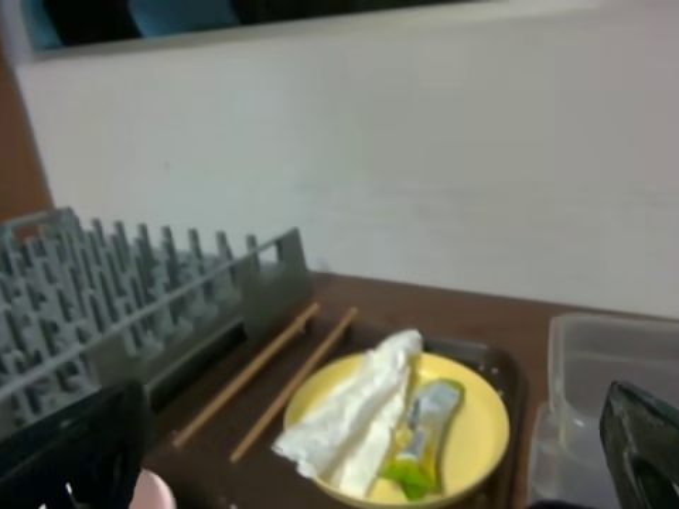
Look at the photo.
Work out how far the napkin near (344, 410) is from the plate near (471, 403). 115 millimeters
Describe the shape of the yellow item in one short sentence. The yellow item is round.
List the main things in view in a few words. Grey rack, chopsticks, tray, yellow plate, crumpled napkin, wrapper, clear plastic containers
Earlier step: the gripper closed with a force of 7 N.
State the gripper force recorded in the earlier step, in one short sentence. The gripper closed with a force of 7 N.
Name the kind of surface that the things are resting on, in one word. Table
